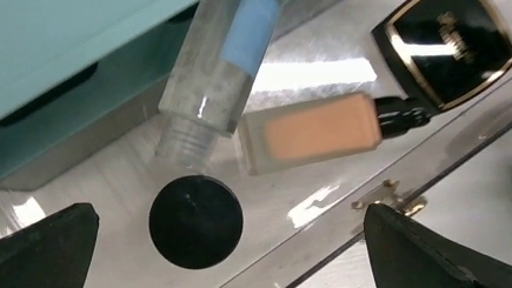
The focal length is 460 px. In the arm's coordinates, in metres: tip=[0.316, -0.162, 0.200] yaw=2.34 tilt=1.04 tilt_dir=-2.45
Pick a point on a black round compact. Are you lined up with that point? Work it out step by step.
Black round compact: pixel (195, 221)
Spot straight below the gripper: (223, 219)
Gap right in the picture ≈ -0.013 m
Gap up in the picture ≈ 0.000 m
Picture right, in the arm's axes = (cos(yaw), sin(yaw)) = (cos(2.34), sin(2.34)) = (-0.696, 0.718)
Picture up, in the arm's axes = (-sin(yaw), cos(yaw)) = (-0.718, -0.696)
Move = gap right × picture right + gap up × picture up = -0.013 × (-0.696, 0.718) + 0.000 × (-0.718, -0.696) = (0.009, -0.009) m
Goal = tip + move = (0.316, -0.162) + (0.009, -0.009) = (0.325, -0.171) m
Length of the move = √(0.009² + (-0.009)²) = 0.013 m
Lined up (within 0.02 m)? 0.013 < 0.02, so yes
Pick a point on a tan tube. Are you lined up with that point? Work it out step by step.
Tan tube: pixel (317, 133)
Spot straight below the gripper: (223, 219)
Gap right in the picture ≈ 0.047 m
Gap up in the picture ≈ 0.043 m
Picture right, in the arm's axes = (cos(yaw), sin(yaw)) = (cos(2.34), sin(2.34)) = (-0.696, 0.718)
Picture up, in the arm's axes = (-sin(yaw), cos(yaw)) = (-0.718, -0.696)
Move = gap right × picture right + gap up × picture up = 0.047 × (-0.696, 0.718) + 0.043 × (-0.718, -0.696) = (-0.064, 0.004) m
Goal = tip + move = (0.316, -0.162) + (-0.064, 0.004) = (0.252, -0.158) m
Length of the move = √((-0.064)² + 0.004²) = 0.064 m
Lined up (within 0.02 m)? 0.064 ≥ 0.02, so no
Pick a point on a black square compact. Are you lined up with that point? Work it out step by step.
Black square compact: pixel (446, 38)
Spot straight below the gripper: (223, 219)
Gap right in the picture ≈ 0.125 m
Gap up in the picture ≈ 0.100 m
Picture right, in the arm's axes = (cos(yaw), sin(yaw)) = (cos(2.34), sin(2.34)) = (-0.696, 0.718)
Picture up, in the arm's axes = (-sin(yaw), cos(yaw)) = (-0.718, -0.696)
Move = gap right × picture right + gap up × picture up = 0.125 × (-0.696, 0.718) + 0.100 × (-0.718, -0.696) = (-0.159, 0.020) m
Goal = tip + move = (0.316, -0.162) + (-0.159, 0.020) = (0.157, -0.142) m
Length of the move = √((-0.159)² + 0.020²) = 0.160 m
Lined up (within 0.02 m)? 0.160 ≥ 0.02, so no
